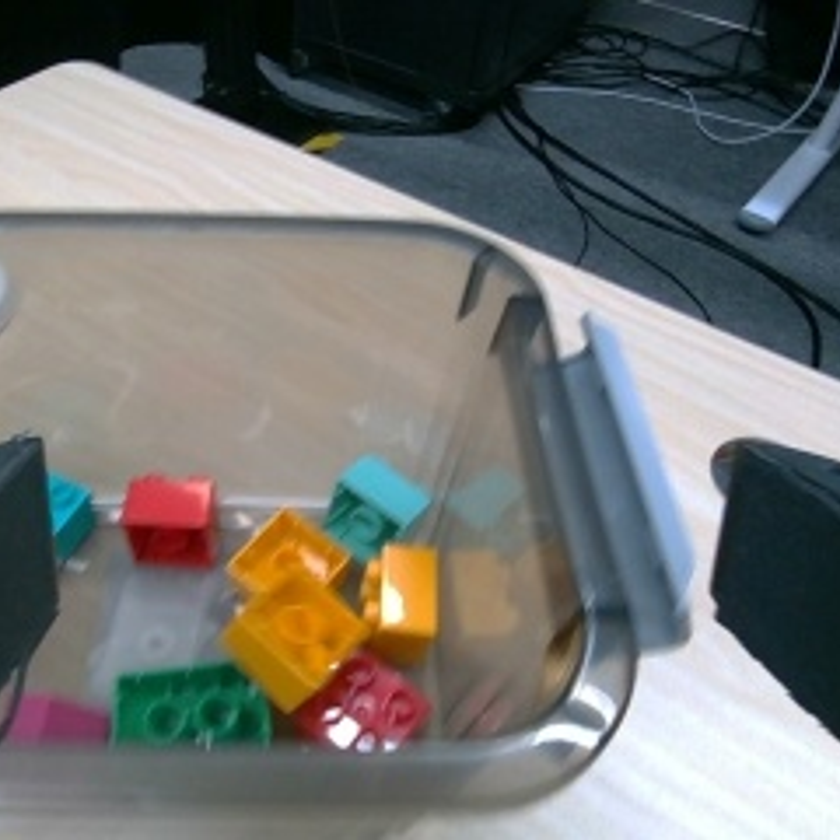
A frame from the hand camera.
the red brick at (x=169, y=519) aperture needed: 0.03m.
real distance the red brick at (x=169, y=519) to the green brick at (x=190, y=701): 0.06m.
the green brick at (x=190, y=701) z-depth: 0.24m.
